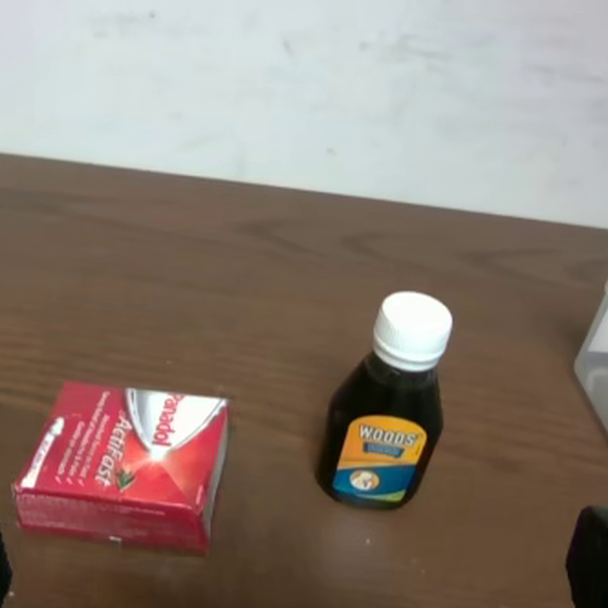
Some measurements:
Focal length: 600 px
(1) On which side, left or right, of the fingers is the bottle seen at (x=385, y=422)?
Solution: right
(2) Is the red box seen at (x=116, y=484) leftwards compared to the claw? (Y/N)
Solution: Y
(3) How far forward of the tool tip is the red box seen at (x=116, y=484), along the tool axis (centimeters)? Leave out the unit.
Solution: 13
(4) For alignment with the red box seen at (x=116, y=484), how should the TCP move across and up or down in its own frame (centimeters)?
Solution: left: 7, then down: 10
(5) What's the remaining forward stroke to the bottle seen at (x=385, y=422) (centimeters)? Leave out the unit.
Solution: 15
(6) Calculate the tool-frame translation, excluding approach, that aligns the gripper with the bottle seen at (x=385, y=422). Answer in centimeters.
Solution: right: 5, then down: 8
